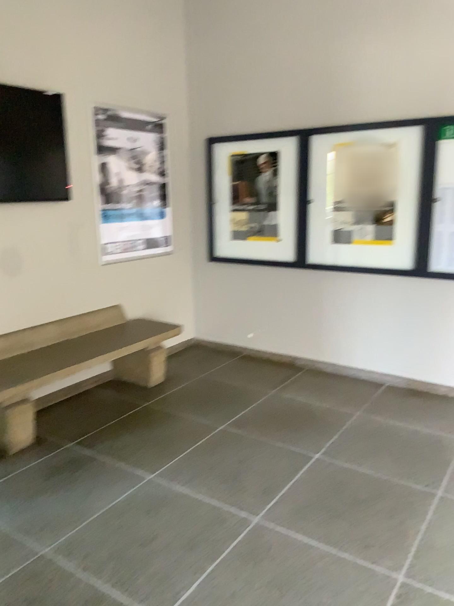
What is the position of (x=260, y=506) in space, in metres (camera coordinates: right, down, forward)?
(0.17, 1.03, 2.47)

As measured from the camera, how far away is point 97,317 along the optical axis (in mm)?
3967

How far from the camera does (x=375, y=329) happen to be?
4.06 metres

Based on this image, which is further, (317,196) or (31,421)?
(317,196)

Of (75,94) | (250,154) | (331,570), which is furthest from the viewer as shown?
(250,154)

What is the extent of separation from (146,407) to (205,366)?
91 centimetres

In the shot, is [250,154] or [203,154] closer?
[250,154]

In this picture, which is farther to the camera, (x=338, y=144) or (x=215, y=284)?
(x=215, y=284)

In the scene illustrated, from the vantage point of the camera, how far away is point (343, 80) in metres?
3.85

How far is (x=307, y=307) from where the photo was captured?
14.4 feet

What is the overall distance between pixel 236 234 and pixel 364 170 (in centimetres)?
131

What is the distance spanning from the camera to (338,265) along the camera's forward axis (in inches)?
163

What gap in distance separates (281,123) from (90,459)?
298 cm

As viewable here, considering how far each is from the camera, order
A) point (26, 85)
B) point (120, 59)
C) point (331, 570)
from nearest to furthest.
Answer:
1. point (331, 570)
2. point (26, 85)
3. point (120, 59)

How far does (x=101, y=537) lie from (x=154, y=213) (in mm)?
2850

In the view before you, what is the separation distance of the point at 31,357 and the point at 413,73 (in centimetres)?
326

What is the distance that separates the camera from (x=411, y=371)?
393 cm

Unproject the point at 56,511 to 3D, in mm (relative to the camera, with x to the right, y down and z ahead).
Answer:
(-825, 1046, 2461)

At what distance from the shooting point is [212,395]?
12.5 ft

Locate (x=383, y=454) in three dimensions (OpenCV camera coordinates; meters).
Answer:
(0.91, 0.91, 2.92)

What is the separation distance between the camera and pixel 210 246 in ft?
15.9

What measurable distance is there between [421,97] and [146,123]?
215cm

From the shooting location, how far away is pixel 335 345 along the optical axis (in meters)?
4.29
